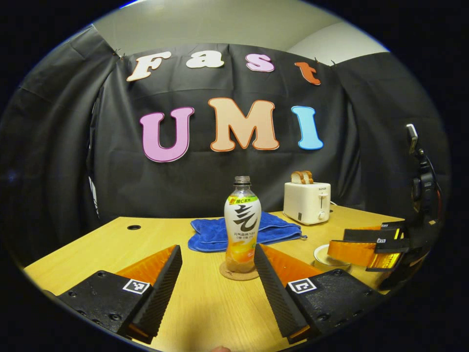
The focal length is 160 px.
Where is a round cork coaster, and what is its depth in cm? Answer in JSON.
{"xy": [239, 276], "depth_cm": 23.5}
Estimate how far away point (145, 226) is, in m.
0.526
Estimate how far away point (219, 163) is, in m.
0.715
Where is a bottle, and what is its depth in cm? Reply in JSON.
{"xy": [241, 209], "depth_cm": 23.6}
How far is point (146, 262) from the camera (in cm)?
9.8
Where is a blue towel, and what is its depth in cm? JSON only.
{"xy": [276, 231], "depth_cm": 40.3}
